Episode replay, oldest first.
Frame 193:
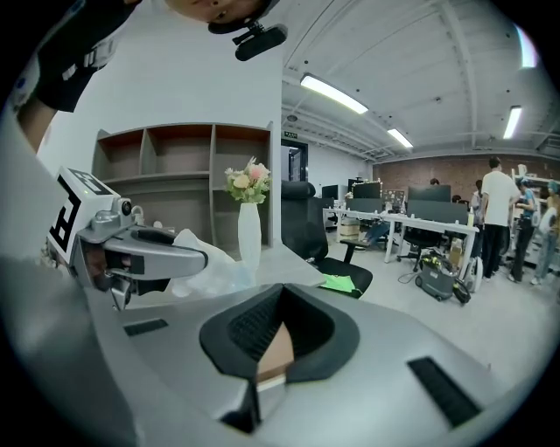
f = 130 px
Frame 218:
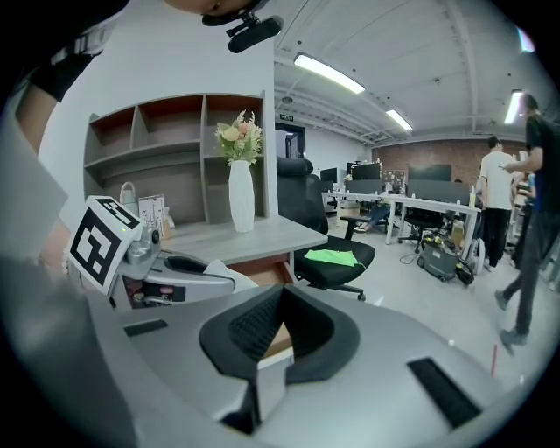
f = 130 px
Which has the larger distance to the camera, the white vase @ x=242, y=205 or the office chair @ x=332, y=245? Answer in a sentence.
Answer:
The farther one is the office chair.
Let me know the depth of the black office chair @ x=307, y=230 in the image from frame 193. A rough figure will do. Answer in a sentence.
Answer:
It's about 43 inches away.
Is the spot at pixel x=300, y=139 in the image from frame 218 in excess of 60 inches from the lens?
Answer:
Yes.
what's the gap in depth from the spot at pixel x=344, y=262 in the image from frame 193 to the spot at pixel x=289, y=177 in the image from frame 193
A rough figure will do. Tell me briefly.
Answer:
Around 124 inches deeper.
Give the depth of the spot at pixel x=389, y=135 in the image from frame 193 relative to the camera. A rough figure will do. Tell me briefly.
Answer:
Estimated at 107 inches.
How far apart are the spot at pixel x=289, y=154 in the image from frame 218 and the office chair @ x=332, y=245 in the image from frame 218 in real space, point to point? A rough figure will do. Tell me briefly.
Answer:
roughly 152 inches
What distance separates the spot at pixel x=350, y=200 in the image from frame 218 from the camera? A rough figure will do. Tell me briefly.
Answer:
108 inches from the camera.
